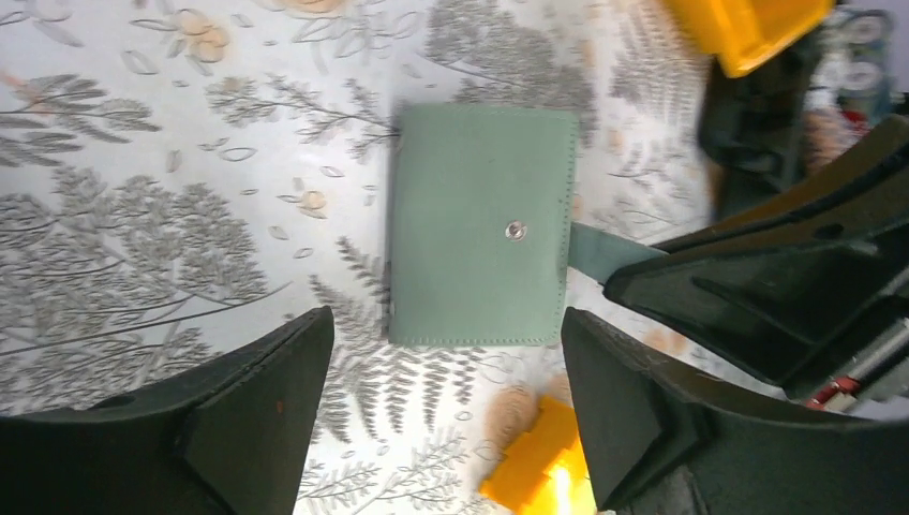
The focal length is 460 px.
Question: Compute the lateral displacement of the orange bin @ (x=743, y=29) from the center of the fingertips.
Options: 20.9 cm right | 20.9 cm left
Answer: 20.9 cm right

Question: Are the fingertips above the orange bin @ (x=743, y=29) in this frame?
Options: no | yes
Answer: no

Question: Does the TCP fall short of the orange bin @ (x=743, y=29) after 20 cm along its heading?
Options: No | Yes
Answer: Yes

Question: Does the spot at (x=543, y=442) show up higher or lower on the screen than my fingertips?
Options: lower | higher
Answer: lower

